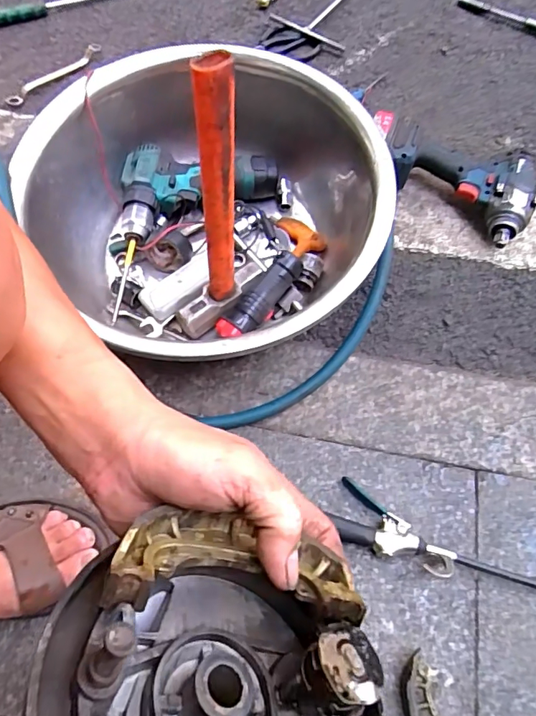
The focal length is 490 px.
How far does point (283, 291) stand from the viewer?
1.946ft

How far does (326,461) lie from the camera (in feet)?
1.80

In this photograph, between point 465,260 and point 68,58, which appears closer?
point 465,260

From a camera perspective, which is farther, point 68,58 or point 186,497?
point 68,58

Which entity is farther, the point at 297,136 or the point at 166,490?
the point at 297,136

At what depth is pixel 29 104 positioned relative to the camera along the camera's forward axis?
0.76 meters

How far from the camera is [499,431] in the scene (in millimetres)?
566

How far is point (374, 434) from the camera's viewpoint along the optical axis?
0.56 meters

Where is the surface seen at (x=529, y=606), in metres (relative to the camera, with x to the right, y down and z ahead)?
(0.256, 0.243, 0.493)

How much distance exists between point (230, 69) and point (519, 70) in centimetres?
70.6

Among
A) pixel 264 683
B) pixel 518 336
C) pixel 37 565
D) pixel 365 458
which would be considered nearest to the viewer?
pixel 264 683

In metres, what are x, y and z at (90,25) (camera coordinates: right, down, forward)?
(-0.313, -0.584, 0.836)

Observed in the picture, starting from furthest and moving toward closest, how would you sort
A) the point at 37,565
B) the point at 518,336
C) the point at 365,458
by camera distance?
1. the point at 518,336
2. the point at 365,458
3. the point at 37,565

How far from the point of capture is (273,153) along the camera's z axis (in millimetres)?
685

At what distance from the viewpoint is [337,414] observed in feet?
1.88

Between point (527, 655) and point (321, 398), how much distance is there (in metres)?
0.31

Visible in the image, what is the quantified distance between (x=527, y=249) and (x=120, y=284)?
53.9 centimetres

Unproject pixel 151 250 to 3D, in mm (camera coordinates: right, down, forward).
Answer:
(-150, -138, 624)

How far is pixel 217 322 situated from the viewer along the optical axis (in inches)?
22.71

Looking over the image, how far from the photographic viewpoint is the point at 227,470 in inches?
8.99

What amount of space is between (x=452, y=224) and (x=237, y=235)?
298 mm

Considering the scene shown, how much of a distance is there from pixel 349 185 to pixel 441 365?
0.27 metres

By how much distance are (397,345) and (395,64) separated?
523 millimetres
